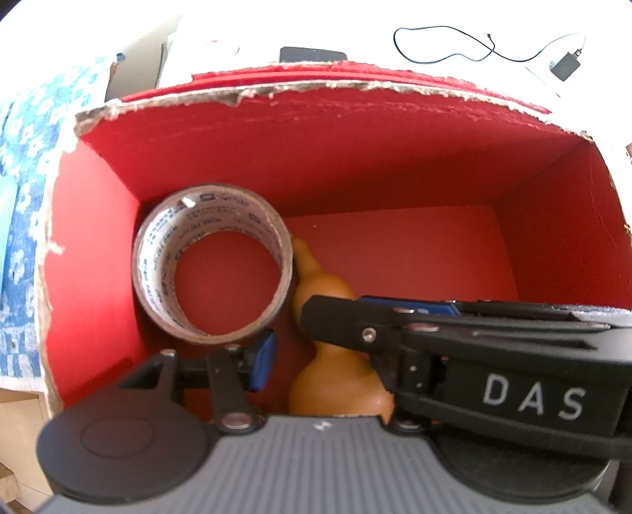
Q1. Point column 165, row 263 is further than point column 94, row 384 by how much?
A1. 9.2 cm

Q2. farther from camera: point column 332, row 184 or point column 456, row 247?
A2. point column 456, row 247

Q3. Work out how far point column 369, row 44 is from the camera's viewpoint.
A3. 29.1 cm

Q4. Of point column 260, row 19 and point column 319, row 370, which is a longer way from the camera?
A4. point column 260, row 19

